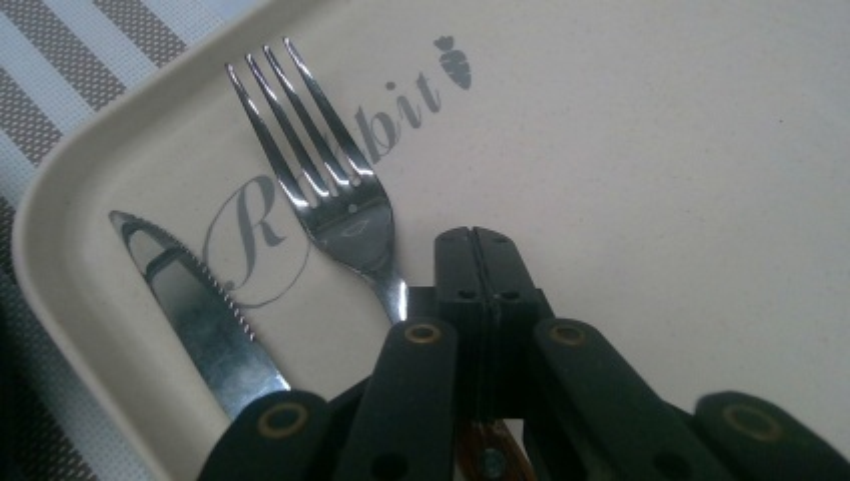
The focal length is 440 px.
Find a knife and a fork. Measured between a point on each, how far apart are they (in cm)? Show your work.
Knife: at (231, 359), depth ≈ 10.8 cm
Fork: at (345, 217), depth ≈ 12.0 cm
Offset across the image ≈ 4.5 cm
Depth offset = 12.0 − 10.8 = 1.2 cm
Distance = √(offset across the image² + depth offset²) = √(4.5² + 1.2²) = 4.7 cm
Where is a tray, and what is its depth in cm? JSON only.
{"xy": [632, 139], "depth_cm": 12.9}
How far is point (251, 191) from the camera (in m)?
0.12
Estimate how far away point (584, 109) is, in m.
0.13
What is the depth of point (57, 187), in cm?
11.2
